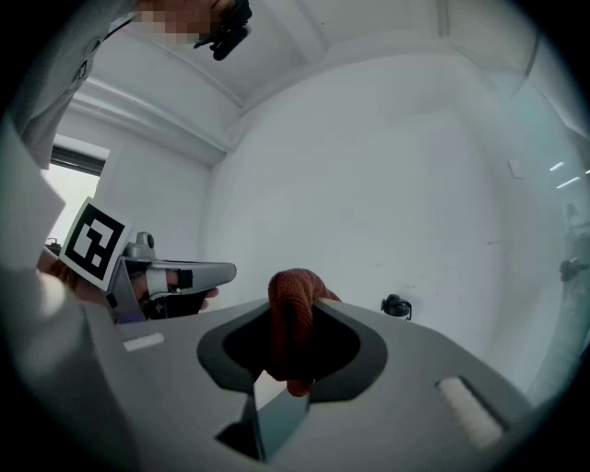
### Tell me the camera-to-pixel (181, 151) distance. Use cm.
102.9 cm

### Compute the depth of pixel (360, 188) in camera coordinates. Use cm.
53.6 cm

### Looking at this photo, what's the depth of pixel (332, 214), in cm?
59.1 cm

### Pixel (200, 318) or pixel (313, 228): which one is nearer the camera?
Pixel (200, 318)

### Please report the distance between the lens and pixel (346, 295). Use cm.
52.0 cm

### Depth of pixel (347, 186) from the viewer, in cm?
56.8 cm

